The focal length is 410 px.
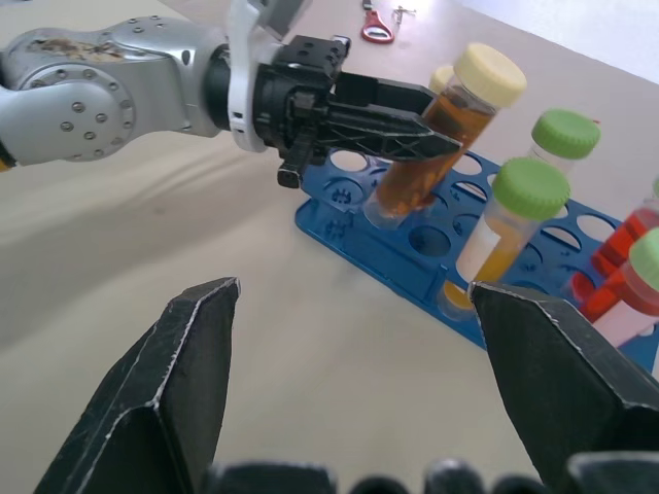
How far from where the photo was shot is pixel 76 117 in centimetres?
20.7

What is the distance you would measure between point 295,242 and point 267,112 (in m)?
0.113

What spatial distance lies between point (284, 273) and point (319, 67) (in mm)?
140

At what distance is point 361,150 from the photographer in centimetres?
22.8

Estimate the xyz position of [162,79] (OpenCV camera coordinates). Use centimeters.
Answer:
(-8.8, -9.2, 22.0)

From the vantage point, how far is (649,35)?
2.320 ft

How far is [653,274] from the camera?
0.588ft

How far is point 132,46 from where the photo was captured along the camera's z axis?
21.3 cm

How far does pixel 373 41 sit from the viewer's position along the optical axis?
546 millimetres

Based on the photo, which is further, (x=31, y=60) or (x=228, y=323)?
(x=31, y=60)

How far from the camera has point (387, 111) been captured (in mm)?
217

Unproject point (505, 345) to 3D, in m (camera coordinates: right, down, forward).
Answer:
(0.039, 0.021, 0.087)

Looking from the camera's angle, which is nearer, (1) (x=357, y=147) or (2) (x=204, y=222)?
(1) (x=357, y=147)

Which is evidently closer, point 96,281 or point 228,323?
point 228,323

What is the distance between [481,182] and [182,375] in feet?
0.939

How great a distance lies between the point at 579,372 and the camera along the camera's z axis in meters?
0.064

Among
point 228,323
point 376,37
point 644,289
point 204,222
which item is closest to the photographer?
point 228,323

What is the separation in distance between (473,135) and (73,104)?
209mm

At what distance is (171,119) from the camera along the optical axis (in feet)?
0.782

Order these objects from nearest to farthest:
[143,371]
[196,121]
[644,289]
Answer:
[143,371] → [644,289] → [196,121]

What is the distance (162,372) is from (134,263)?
23.8 cm

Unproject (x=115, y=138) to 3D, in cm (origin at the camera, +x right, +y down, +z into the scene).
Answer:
(-11.6, -6.1, 22.6)

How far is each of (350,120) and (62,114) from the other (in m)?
0.148
